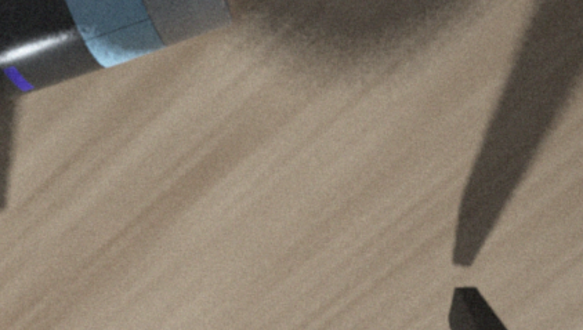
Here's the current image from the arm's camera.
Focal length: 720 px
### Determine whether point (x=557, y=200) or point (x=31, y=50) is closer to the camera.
point (x=31, y=50)

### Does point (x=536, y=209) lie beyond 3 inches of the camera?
yes

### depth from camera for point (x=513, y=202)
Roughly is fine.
6 inches

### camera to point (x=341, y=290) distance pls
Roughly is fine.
6 inches

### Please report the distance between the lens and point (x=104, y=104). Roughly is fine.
5 inches

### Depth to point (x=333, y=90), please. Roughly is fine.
5 inches

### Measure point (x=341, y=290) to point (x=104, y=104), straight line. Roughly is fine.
2 inches

